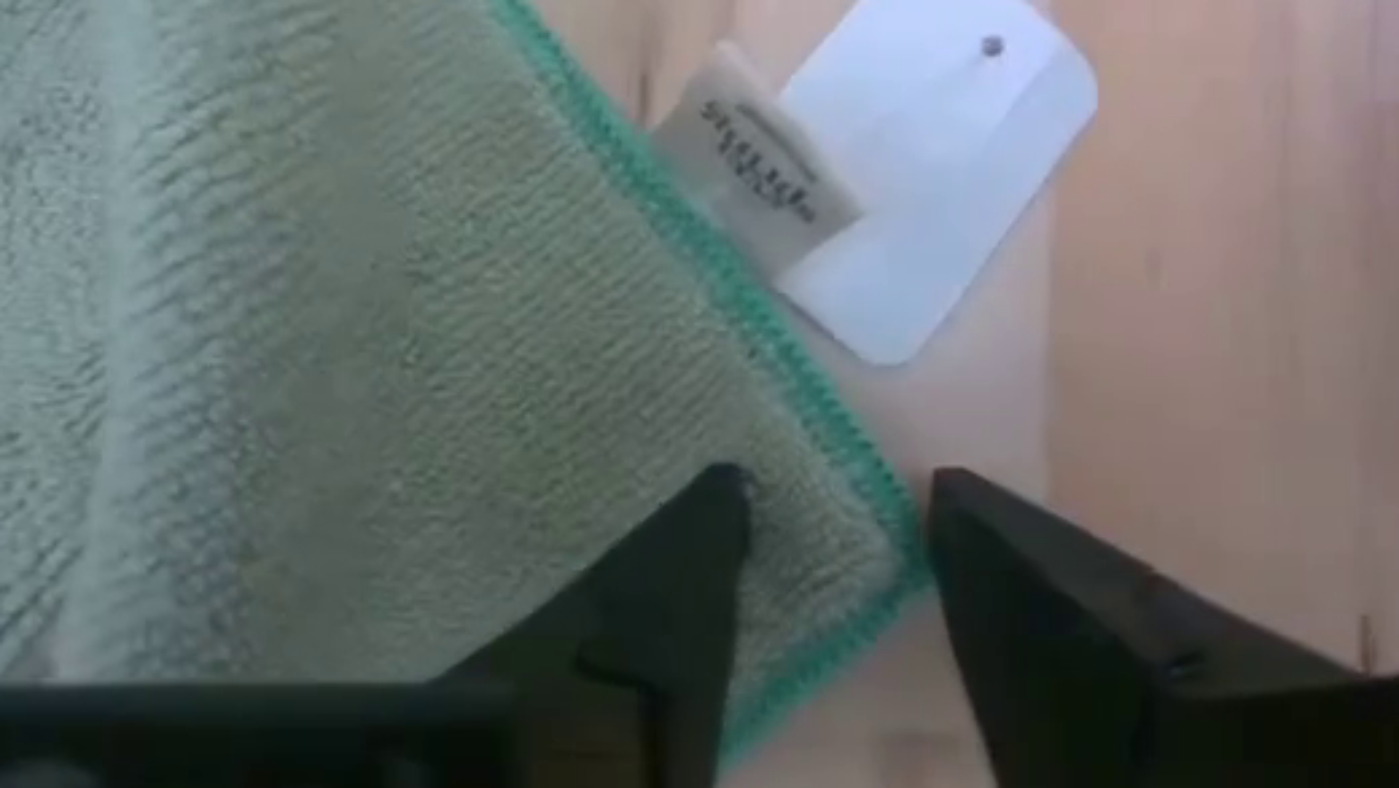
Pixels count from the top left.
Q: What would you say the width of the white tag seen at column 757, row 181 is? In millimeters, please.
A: Close to 15 millimeters.
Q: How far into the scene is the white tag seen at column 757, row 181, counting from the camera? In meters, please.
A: It's 0.103 meters away.
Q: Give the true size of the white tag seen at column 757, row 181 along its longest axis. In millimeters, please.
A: Somewhere around 24 millimeters.
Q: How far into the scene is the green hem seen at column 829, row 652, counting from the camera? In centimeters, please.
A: Around 10.3 centimeters.
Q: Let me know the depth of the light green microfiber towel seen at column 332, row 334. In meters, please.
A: The light green microfiber towel seen at column 332, row 334 sits about 0.100 meters away.
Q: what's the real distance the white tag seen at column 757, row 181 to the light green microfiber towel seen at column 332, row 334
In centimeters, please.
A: Roughly 5.2 centimeters.
